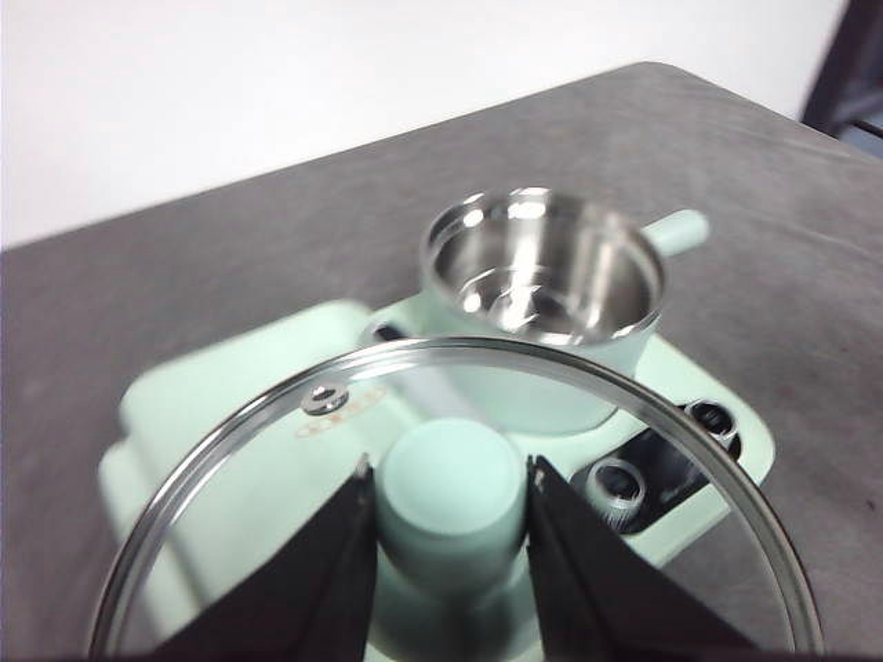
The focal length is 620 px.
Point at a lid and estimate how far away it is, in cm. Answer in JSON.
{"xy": [403, 469], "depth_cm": 11.4}
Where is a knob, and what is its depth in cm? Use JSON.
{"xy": [614, 483], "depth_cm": 35.9}
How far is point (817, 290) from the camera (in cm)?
61.5
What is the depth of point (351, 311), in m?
0.43
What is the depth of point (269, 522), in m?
0.32
